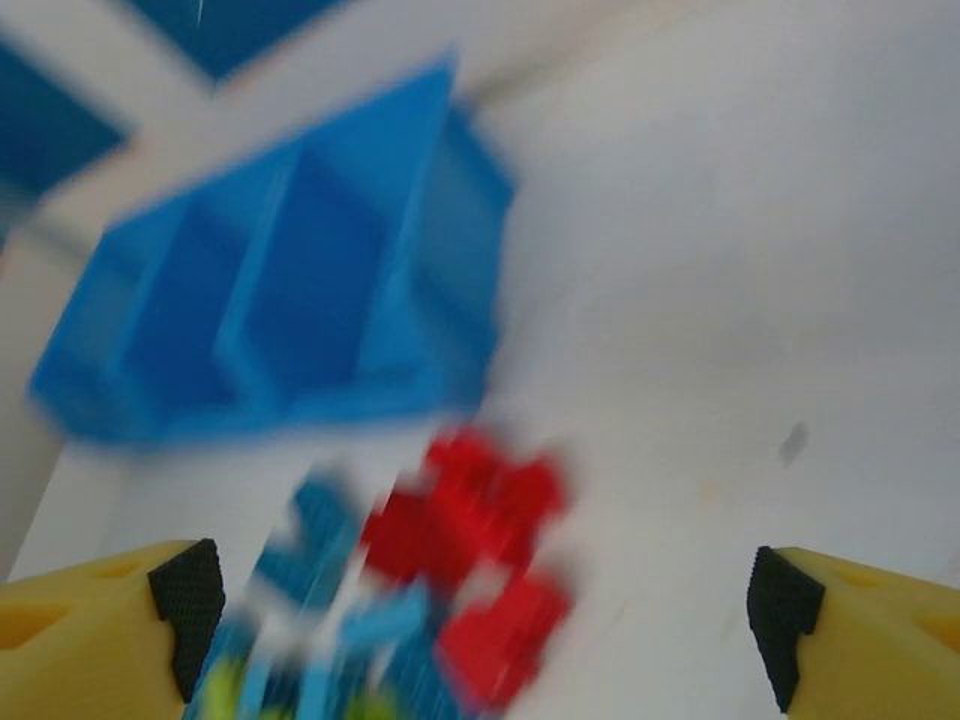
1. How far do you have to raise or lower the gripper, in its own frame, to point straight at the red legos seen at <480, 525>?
Move 5.9in down.
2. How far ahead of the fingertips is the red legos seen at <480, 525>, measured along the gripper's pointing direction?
6.9in from the fingertips.
